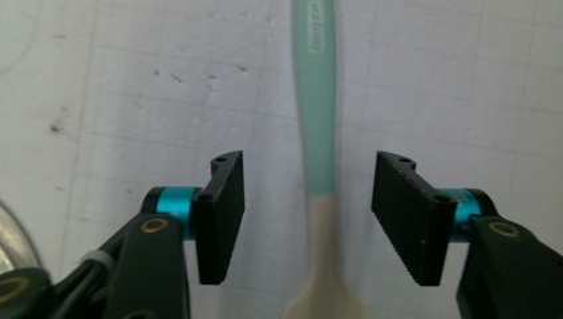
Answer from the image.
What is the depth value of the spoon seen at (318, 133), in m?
~0.129 m.
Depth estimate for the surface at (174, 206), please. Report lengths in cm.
~7.7 cm.
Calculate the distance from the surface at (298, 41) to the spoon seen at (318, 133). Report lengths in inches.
~1.7 in.
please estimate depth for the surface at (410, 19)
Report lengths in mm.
~130 mm.
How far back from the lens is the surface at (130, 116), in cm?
~13.0 cm.
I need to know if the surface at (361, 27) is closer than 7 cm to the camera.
No.
